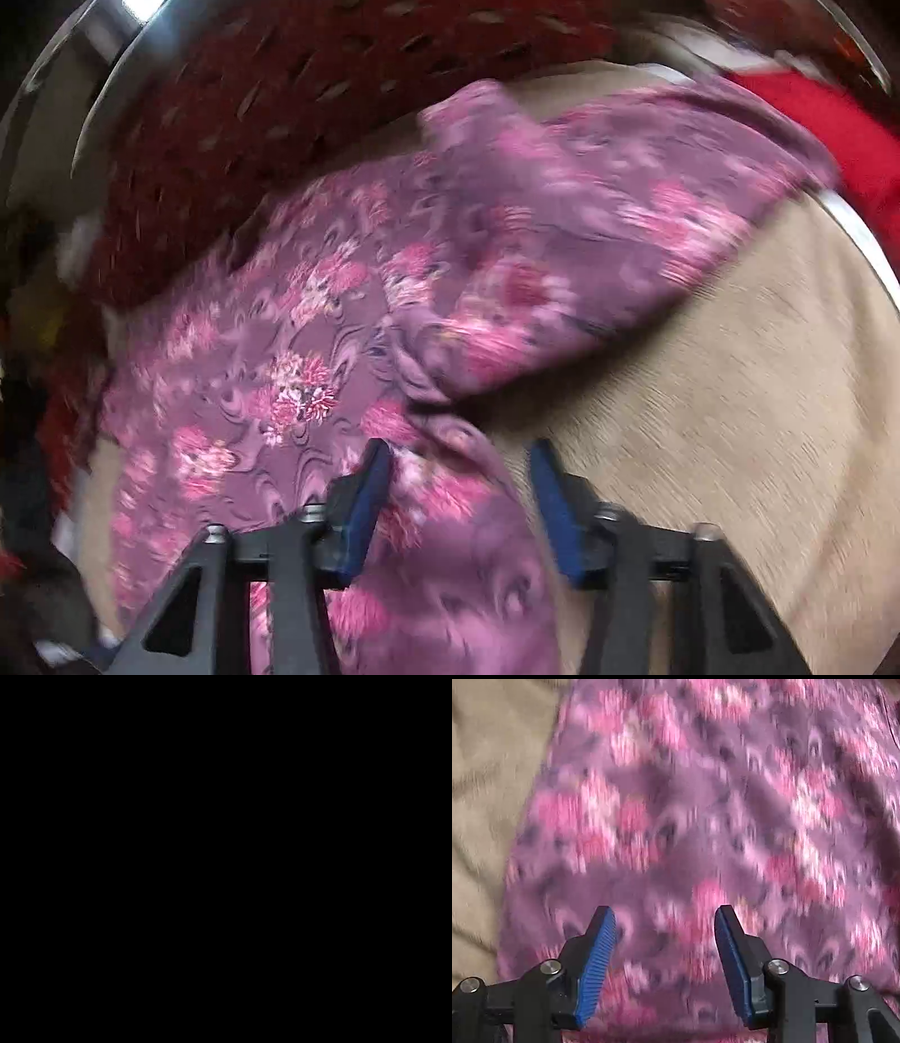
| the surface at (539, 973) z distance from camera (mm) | 71 |
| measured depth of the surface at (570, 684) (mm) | 149 |
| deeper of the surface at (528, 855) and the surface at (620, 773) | surface at (620, 773) |
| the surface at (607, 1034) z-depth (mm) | 122 |
